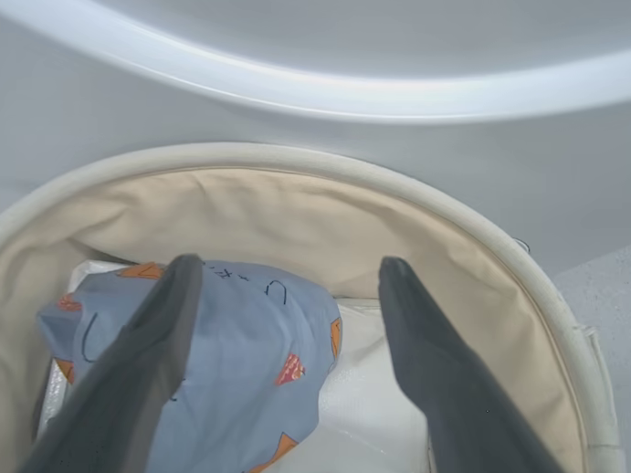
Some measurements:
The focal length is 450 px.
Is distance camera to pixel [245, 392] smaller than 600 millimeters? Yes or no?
yes
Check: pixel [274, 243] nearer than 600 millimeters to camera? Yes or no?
yes
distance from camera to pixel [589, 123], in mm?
Roughly 221 millimeters.
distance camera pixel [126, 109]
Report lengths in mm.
Looks like 229 millimeters.
